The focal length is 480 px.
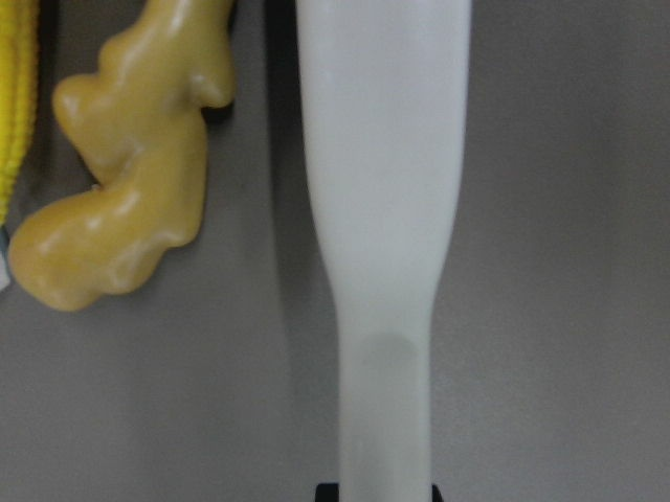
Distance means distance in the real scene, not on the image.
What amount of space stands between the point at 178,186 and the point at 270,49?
5.7 cm

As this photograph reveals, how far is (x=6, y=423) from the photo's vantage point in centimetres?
22.4

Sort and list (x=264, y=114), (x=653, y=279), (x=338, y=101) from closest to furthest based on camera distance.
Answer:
(x=338, y=101)
(x=264, y=114)
(x=653, y=279)

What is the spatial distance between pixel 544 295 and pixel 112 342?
0.602 feet

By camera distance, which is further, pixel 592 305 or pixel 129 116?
pixel 592 305

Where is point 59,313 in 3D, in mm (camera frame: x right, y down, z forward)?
(-117, 27, 203)

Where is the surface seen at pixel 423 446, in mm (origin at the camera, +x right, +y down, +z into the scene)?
(21, 47, 116)

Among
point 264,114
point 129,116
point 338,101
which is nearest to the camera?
point 338,101

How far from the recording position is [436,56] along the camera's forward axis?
0.310 ft

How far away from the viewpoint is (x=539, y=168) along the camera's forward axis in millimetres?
181

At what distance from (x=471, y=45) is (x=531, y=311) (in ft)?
0.355

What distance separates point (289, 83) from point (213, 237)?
66mm

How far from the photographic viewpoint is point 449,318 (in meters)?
0.203

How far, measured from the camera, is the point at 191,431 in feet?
0.738

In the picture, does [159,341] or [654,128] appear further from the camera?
[159,341]

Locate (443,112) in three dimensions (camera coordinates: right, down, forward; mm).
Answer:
(22, -28, 98)

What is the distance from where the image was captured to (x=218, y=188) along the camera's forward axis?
18.4 centimetres

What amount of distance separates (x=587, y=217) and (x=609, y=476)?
0.443 ft

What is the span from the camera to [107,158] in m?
0.158

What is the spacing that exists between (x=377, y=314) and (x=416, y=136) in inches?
1.55

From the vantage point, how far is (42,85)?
171mm

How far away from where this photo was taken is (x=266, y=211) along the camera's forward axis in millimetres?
187

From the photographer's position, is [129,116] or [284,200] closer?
[129,116]
